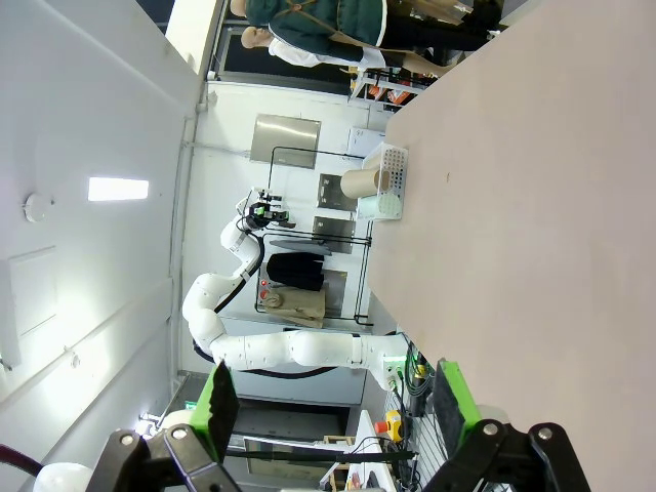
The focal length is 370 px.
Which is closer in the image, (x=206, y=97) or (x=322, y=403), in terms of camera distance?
(x=206, y=97)

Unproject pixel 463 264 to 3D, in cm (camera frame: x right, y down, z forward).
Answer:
(22.2, 0.7, 59.3)

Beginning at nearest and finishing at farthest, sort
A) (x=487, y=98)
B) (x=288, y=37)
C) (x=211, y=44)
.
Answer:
1. (x=487, y=98)
2. (x=288, y=37)
3. (x=211, y=44)

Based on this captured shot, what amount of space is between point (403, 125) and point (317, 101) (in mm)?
3329

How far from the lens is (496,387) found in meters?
0.444

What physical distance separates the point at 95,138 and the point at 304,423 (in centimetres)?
457.7

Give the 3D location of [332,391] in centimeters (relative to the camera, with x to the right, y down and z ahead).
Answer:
(2.4, 162.7, 445.1)

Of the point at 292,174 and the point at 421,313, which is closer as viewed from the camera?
the point at 421,313

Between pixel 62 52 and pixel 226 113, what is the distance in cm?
260.2

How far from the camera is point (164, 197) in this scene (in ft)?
11.391

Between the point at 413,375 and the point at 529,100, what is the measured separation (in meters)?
0.831

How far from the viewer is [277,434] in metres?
4.890

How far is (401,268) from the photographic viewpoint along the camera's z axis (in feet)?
3.054

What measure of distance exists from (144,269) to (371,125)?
2.908 meters

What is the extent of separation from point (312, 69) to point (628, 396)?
4461mm

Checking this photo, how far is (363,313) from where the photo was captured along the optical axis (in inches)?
178.29

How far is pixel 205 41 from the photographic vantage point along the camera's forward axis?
341.4 cm

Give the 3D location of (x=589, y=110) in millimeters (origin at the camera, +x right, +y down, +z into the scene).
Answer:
(273, -158, 301)

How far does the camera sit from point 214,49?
377.0cm

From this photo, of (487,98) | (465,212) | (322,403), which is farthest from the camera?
(322,403)

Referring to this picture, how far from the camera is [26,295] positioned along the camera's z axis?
1.498 metres

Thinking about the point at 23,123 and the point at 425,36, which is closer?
the point at 23,123

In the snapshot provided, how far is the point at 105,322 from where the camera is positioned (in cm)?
251.1
